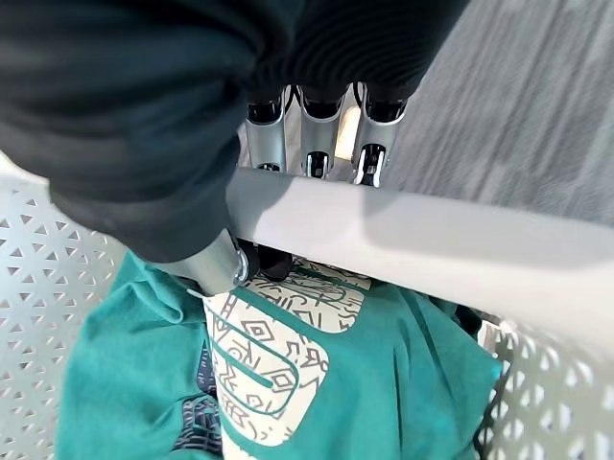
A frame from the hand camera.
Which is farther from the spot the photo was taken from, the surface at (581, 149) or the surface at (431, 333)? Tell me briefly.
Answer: The surface at (581, 149) is deeper.
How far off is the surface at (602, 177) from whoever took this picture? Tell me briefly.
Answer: It's about 502 millimetres away.
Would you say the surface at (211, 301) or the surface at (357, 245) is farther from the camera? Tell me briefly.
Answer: The surface at (211, 301) is the more distant one.
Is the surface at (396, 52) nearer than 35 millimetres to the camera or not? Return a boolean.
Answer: false
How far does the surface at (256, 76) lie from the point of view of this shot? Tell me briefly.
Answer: Roughly 68 millimetres.
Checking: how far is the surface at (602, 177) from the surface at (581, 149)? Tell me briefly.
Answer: Close to 57 millimetres.
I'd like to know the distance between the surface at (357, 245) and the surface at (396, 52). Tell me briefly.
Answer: They're about 46 millimetres apart.
